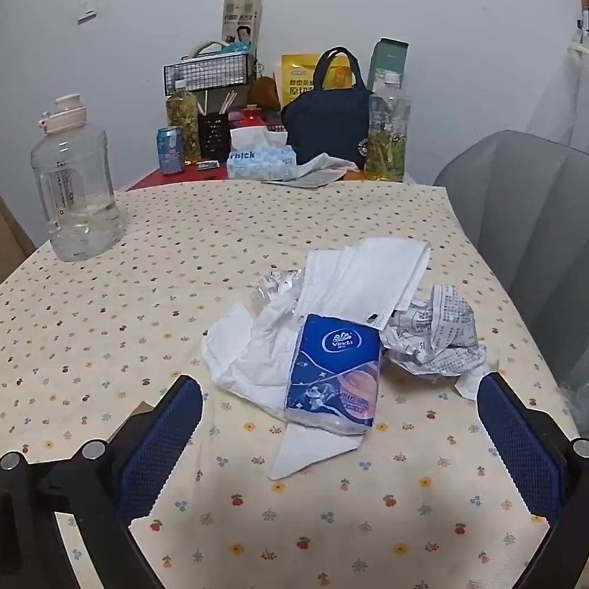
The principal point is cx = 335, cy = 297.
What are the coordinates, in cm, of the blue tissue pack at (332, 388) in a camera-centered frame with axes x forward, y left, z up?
(19.4, 0.3, -6.3)
